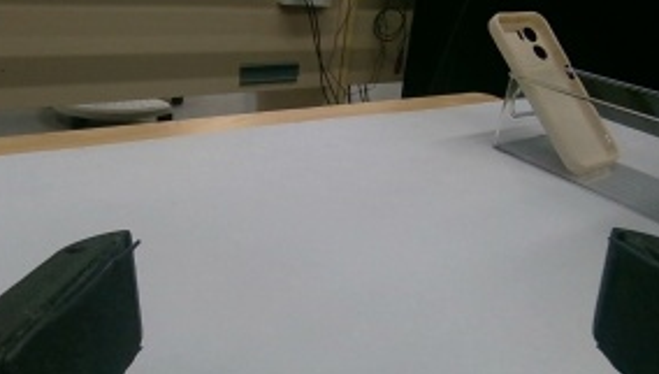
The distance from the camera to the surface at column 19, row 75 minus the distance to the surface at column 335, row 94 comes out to -0.56 metres.
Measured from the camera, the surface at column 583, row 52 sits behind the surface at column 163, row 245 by 1.07 metres.
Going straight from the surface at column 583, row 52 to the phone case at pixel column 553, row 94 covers 1.03 metres.
